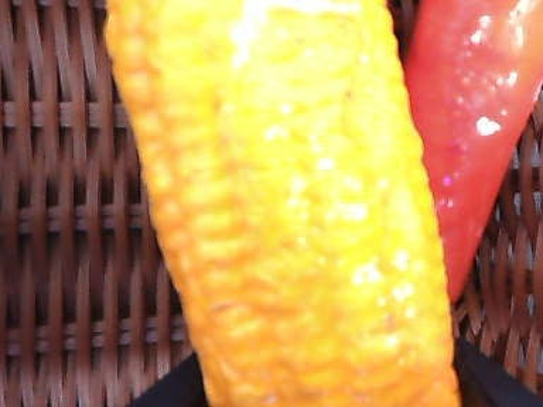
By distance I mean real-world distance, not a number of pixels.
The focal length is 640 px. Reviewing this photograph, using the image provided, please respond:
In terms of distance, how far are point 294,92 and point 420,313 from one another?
1.42 inches

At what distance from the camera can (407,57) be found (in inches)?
5.11

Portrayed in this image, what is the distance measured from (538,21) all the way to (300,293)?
7.1cm

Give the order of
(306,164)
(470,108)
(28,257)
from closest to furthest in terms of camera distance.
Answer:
(306,164), (470,108), (28,257)

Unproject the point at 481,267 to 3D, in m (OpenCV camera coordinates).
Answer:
(0.050, 0.015, 0.150)

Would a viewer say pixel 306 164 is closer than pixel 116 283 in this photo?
Yes

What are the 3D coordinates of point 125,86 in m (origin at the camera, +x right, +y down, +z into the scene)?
(-0.020, -0.016, 0.093)

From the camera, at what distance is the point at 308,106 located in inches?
3.34

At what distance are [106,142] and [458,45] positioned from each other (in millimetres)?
78

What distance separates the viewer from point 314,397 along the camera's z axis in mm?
89

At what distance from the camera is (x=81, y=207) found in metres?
0.15

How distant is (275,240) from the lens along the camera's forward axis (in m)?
0.09

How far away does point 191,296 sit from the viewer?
3.65 inches

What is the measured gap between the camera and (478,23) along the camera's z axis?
0.382 ft

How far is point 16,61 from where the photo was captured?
0.476 ft

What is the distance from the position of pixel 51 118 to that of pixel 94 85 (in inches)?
0.45

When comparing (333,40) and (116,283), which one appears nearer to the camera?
(333,40)
